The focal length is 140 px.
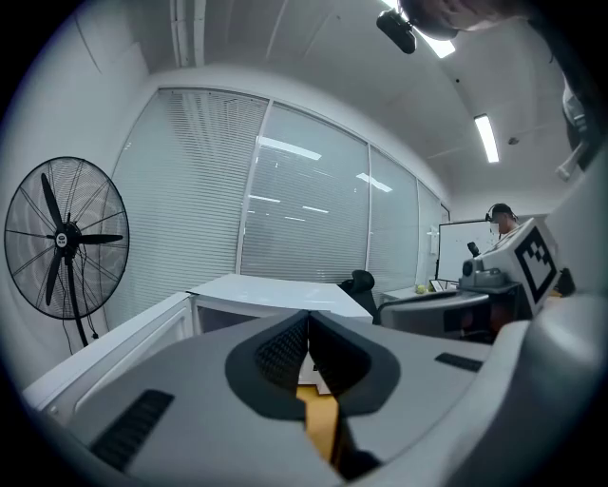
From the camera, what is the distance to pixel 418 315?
0.098 meters

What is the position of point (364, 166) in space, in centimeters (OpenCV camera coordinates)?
(60.2, -78.4, 131.2)

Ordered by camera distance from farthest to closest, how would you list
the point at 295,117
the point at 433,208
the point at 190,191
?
the point at 433,208
the point at 295,117
the point at 190,191

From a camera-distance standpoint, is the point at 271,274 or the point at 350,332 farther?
the point at 271,274

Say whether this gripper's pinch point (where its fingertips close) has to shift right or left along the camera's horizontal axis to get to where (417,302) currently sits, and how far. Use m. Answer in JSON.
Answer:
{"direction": "right", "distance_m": 0.096}

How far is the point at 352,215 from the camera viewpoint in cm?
122.7

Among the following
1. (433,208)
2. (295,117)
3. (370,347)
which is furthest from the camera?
(433,208)

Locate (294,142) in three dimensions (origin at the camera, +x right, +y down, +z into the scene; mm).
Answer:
(-93, -810, 1009)

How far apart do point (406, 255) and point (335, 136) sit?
62.40 inches

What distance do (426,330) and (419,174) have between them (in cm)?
279.8

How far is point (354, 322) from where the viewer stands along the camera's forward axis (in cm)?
8.7

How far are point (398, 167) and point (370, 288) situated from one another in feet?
5.343

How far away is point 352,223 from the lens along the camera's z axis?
1.226 meters

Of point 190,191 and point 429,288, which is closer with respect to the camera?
point 190,191

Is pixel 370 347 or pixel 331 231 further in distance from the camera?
pixel 331 231

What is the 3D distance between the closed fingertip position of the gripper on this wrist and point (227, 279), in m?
0.447

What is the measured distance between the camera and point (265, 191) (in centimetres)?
92.4

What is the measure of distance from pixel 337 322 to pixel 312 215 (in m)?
1.011

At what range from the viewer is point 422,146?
2044mm

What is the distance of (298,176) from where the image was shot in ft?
3.358

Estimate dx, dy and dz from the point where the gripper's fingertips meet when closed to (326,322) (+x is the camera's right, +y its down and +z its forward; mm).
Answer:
(6, 0, -21)

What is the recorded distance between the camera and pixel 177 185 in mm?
688

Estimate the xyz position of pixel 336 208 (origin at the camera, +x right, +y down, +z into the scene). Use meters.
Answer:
(0.258, -0.286, 1.156)

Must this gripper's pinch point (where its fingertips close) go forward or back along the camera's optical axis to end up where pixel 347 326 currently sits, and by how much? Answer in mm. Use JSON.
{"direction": "back", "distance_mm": 30}

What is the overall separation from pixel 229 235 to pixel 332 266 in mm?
794

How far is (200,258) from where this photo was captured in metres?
0.760

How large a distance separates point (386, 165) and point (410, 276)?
1470 mm
